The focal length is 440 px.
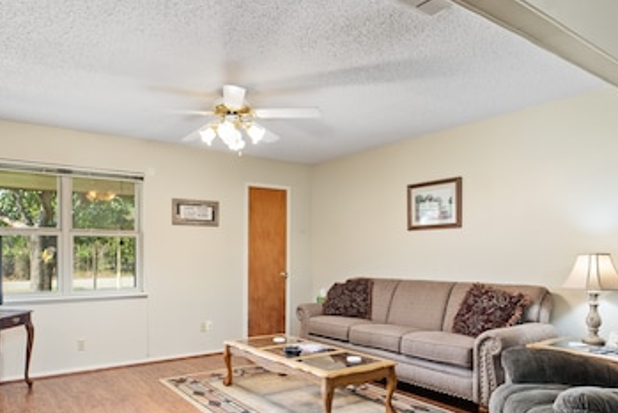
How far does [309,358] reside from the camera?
3.15 m

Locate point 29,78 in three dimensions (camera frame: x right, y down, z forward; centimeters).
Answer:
(-201, -91, 291)

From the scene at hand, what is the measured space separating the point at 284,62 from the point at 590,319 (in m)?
2.85

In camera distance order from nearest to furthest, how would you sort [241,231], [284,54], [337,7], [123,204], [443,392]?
[337,7]
[284,54]
[443,392]
[123,204]
[241,231]

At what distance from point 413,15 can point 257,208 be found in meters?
3.45

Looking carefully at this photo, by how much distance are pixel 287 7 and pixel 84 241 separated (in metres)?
3.18

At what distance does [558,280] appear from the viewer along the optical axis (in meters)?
4.02

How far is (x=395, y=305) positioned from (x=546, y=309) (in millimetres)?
1293

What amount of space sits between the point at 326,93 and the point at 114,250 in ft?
8.87

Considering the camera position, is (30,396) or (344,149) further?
(344,149)

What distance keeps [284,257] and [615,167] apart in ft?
11.2

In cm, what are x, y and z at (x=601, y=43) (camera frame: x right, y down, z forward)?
(124, -70, 230)

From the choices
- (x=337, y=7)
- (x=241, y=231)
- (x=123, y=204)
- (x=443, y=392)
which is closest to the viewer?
(x=337, y=7)

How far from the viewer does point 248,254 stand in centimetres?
544

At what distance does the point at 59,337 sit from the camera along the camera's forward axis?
3808 millimetres

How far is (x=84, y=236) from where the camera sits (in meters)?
4.17

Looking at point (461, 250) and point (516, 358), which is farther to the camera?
point (461, 250)

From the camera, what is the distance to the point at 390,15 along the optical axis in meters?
2.51

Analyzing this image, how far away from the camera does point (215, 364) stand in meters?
4.47

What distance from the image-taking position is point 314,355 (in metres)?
3.27

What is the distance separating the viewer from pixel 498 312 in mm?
3848

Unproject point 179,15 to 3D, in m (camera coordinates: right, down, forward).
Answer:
(-0.69, -0.98, 2.29)

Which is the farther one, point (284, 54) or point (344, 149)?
point (344, 149)
